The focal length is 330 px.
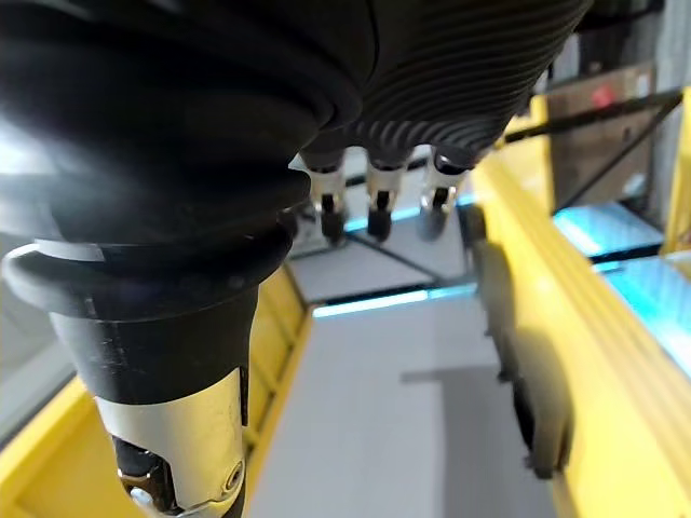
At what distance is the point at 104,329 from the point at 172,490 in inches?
2.01

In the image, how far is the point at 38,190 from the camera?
0.151 feet

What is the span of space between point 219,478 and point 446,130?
4.50 inches

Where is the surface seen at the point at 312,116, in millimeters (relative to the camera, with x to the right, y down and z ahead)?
(-5, -29, 61)

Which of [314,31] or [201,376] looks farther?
[201,376]

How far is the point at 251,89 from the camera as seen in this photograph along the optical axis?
0.050 metres

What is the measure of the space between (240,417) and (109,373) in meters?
0.041

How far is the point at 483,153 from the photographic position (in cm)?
10.0

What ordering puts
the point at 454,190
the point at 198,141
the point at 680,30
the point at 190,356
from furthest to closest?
the point at 680,30 → the point at 454,190 → the point at 190,356 → the point at 198,141

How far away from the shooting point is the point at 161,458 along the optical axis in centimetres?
8.4

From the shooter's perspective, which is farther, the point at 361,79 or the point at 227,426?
the point at 227,426

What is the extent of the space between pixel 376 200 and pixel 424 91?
87 millimetres

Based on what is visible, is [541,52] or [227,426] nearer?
[541,52]

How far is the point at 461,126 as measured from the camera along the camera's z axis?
83 mm

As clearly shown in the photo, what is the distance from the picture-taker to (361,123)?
8.3 cm

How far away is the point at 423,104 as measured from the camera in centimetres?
7.5

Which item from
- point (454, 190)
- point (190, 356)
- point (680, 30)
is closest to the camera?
point (190, 356)

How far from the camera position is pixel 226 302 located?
0.070m

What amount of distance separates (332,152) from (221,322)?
0.212 feet

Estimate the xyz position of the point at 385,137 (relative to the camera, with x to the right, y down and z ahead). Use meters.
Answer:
(0.013, -0.036, 0.087)

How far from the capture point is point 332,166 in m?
0.128

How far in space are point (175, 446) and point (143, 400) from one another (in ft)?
0.057

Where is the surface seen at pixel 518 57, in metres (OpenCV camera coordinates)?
(0.034, -0.041, 0.063)
